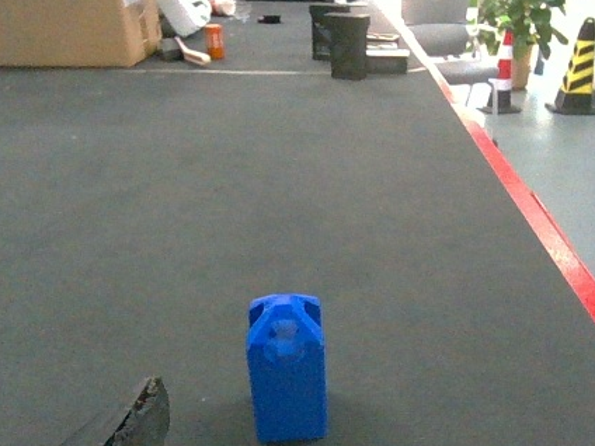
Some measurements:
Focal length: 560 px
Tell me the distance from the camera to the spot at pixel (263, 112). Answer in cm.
approx. 108 cm
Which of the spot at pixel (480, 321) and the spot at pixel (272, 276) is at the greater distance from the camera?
the spot at pixel (272, 276)
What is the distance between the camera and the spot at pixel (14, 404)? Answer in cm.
approx. 40 cm
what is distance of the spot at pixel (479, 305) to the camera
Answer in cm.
approx. 49 cm
